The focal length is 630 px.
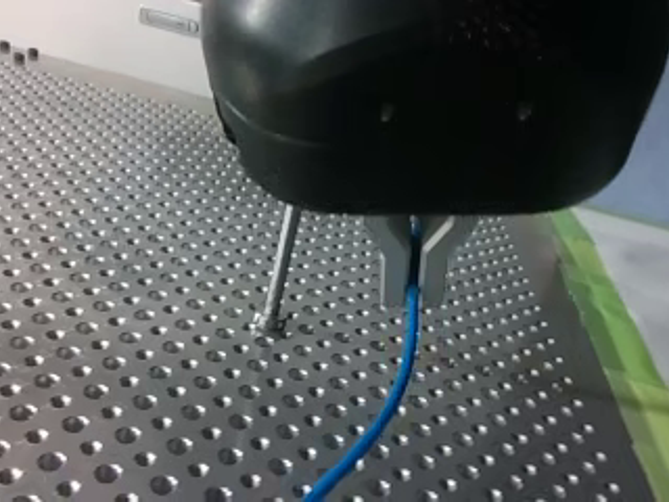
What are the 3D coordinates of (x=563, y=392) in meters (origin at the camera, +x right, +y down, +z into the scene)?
(0.126, 0.078, 0.343)

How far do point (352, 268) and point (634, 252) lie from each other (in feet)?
1.037

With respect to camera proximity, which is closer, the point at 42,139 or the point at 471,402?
the point at 471,402

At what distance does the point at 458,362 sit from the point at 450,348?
0.013 m

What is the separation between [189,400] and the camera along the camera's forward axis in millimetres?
272

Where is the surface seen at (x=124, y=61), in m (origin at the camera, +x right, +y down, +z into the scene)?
(-0.357, -0.322, 1.115)

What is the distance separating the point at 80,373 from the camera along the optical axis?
10.92 inches

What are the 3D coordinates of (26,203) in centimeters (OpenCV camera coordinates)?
(-18.4, -2.8, 39.2)

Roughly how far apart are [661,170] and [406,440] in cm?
73.2

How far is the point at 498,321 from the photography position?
1.311 feet

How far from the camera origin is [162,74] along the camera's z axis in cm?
112.3

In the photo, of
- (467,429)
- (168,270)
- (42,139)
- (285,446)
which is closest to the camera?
(285,446)

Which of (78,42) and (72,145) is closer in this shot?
(72,145)

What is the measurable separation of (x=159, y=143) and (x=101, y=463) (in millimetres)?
350

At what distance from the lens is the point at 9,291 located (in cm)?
31.1

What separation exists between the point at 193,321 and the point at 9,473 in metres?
0.117

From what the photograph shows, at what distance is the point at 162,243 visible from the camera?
386 millimetres

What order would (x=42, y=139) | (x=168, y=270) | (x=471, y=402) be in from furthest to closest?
(x=42, y=139) → (x=168, y=270) → (x=471, y=402)

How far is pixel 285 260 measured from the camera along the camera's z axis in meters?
0.320

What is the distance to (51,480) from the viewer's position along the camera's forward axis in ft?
0.729

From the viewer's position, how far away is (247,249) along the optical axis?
40.4 centimetres

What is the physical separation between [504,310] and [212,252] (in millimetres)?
192

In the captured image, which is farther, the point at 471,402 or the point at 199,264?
the point at 199,264
